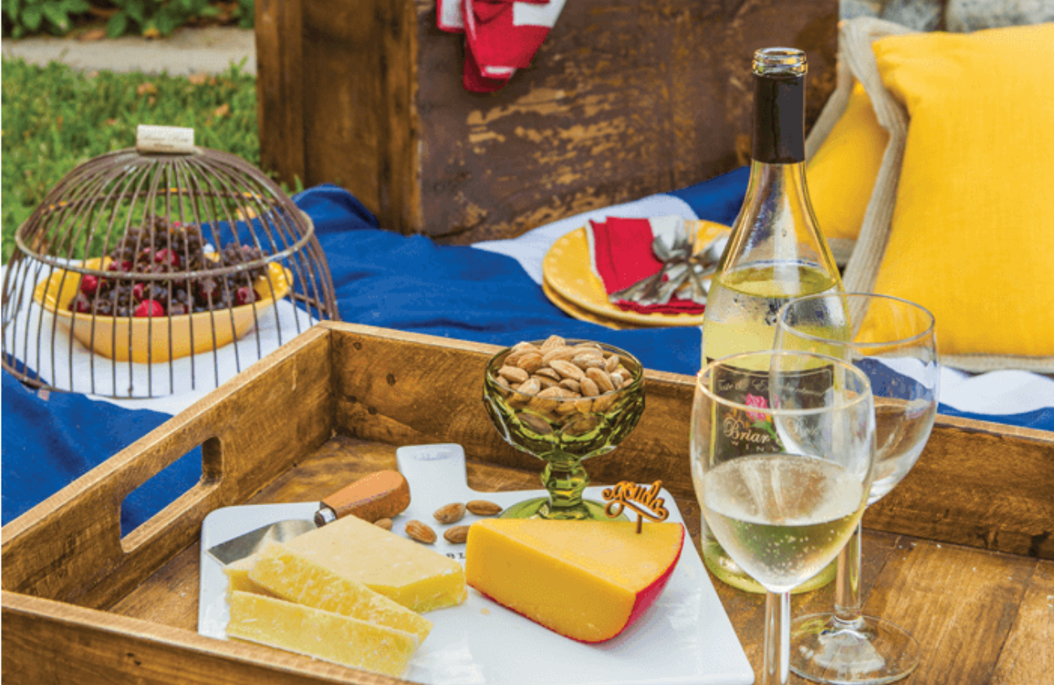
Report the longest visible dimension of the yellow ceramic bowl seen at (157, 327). Approx. 19.8 centimetres
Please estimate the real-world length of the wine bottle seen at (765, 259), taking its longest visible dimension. Approx. 28.9 centimetres
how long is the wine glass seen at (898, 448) Approx. 18.3 centimetres
